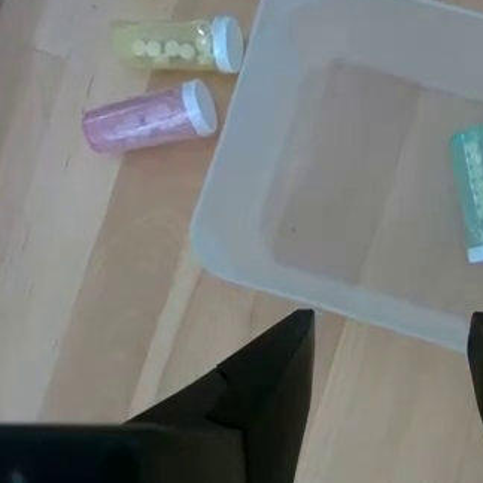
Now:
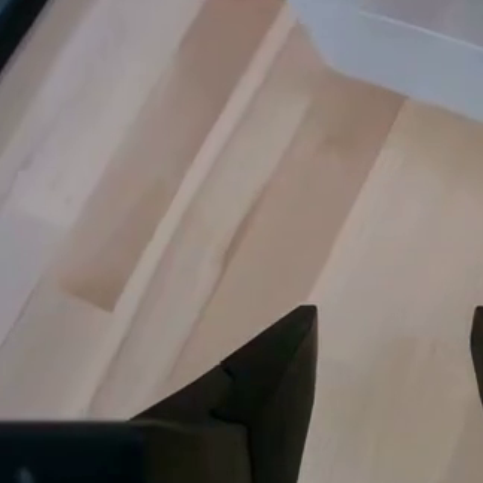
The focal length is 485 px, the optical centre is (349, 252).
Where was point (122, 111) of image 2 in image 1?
[51, 325]
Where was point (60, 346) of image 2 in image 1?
out of view
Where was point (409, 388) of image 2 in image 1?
out of view
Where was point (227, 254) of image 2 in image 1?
out of view
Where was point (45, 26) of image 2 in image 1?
out of view
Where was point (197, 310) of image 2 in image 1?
out of view
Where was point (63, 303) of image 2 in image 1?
out of view
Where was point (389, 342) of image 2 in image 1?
out of view
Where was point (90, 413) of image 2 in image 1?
out of view
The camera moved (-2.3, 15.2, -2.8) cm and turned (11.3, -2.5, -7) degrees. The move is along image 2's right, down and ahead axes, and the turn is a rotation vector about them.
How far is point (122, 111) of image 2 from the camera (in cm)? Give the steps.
Same point in image 1: (51, 325)
Lens distortion: small
Corrected for the turn = (51, 325) rotated by (-11.3, 2.5, 7) degrees = (55, 386)
Parallax in y = 386 − 111 = 275 px
Pixels from centre = 386 − 252 = 134 px
Depth = (focal length × move down − pixels from centre × move ahead) / parallax = (485 × 15.2 − 134 × (-2.8)) / 275 = (7372 − (-375.2)) / 275 = 7747.2 / 275 = 28.2 cm
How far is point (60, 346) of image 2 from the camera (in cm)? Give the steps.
Same point in image 1: out of view, so can't triangulate
Depth ≈ 24.9 cm
